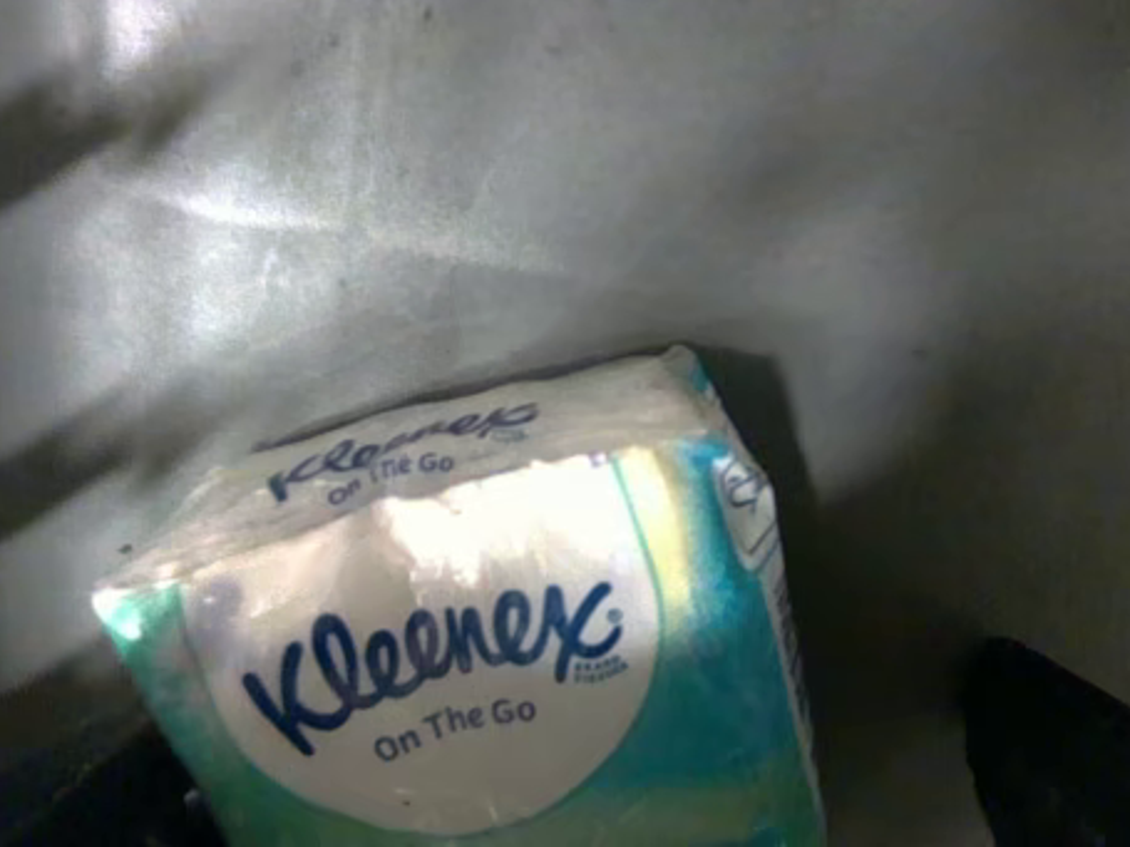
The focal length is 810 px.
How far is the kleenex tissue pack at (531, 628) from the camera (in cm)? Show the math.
Physical size ~ 5.1 cm
Endpoints: (143, 689), (784, 590)
Size in pixels = sqrt((784 - 143)**2 + (689 - 590)**2) = 649 px
Depth = focal length * physical size / size in pixels = 810 * 5.1 / 649 = 6.4 cm
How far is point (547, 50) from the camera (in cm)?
7.3
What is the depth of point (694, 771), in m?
0.07
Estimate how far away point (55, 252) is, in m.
0.08
